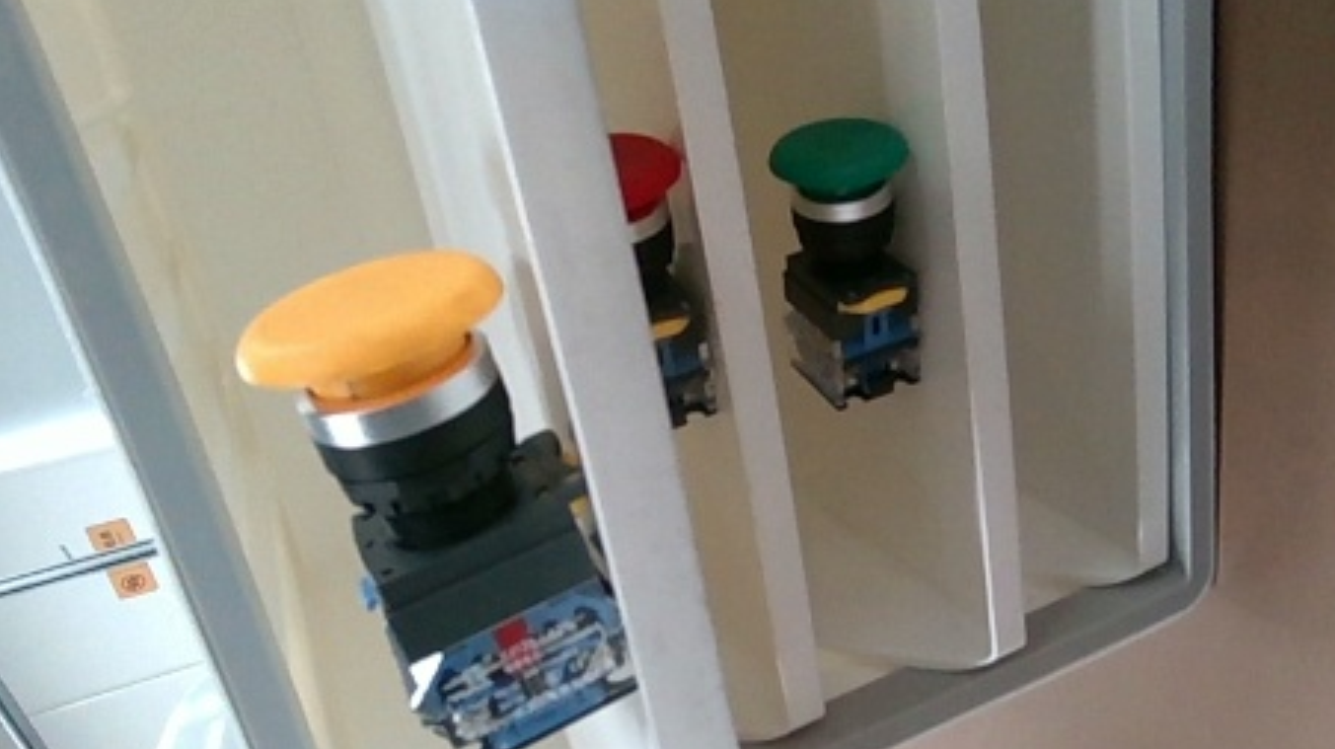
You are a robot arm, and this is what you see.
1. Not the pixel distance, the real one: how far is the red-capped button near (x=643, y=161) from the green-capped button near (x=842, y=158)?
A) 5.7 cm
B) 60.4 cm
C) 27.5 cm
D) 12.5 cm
A
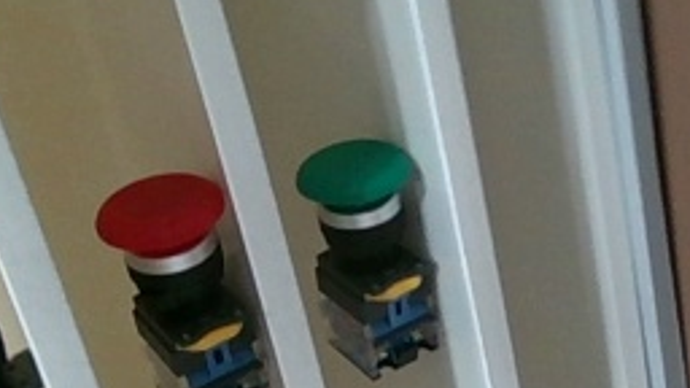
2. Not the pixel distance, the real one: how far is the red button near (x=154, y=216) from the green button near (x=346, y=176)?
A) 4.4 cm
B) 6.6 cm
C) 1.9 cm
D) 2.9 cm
B
